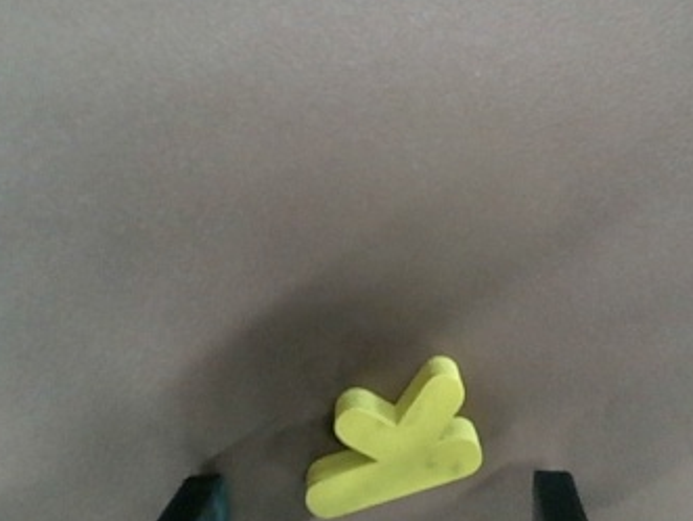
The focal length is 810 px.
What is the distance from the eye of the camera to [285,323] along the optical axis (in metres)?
0.15

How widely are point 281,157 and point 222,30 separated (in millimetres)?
23

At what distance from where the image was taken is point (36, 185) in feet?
0.46

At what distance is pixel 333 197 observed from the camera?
14.2 cm

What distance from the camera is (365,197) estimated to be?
14.2 cm

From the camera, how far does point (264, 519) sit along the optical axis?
163mm

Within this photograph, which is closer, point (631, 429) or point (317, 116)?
point (317, 116)

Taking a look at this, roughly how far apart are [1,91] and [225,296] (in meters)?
0.05

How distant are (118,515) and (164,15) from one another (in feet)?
0.31

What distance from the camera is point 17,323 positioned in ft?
0.49

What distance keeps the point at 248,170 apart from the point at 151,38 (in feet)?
0.09

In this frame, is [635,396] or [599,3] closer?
[599,3]

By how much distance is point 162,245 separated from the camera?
0.14 m

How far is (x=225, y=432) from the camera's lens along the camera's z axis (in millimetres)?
156

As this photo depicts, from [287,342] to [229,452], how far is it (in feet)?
0.08

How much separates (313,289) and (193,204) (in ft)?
0.08

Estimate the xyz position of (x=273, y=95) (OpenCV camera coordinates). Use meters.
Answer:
(-0.012, -0.028, 0.136)

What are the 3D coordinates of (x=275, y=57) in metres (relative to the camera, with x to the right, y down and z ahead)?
(-0.012, -0.034, 0.134)

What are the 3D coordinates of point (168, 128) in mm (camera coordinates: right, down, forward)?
(-29, -22, 138)

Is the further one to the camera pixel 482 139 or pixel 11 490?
pixel 11 490

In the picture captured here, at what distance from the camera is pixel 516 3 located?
0.432ft
